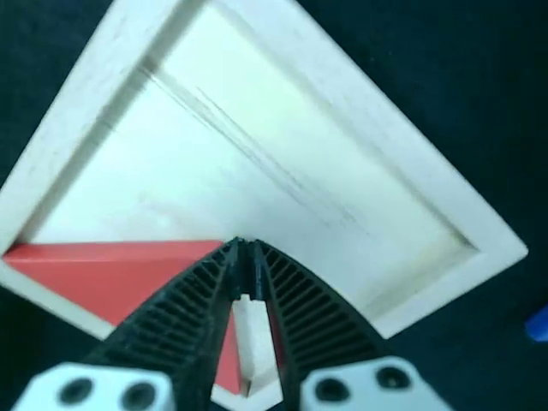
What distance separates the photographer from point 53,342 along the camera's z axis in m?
0.157

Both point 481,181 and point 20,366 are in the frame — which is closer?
point 481,181

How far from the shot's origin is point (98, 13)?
0.309ft

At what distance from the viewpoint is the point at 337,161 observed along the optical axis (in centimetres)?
11.4

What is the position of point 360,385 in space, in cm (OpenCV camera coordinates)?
(1.7, 3.5, 7.4)

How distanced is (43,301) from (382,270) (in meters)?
0.122

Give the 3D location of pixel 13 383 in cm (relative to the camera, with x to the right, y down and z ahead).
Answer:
(-11.4, 8.2, 17.2)

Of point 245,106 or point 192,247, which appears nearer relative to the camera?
point 245,106

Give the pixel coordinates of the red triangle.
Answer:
(112, 274)

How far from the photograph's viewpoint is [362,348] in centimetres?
8.6

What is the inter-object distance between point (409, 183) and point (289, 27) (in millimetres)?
55

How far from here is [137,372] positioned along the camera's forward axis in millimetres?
79

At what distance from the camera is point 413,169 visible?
109 millimetres

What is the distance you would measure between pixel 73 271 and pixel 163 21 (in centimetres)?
8.8

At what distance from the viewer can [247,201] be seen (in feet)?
0.401

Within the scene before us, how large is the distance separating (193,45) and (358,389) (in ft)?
0.284

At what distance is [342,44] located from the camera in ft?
0.321

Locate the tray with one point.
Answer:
(377,120)

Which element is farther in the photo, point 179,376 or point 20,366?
point 20,366
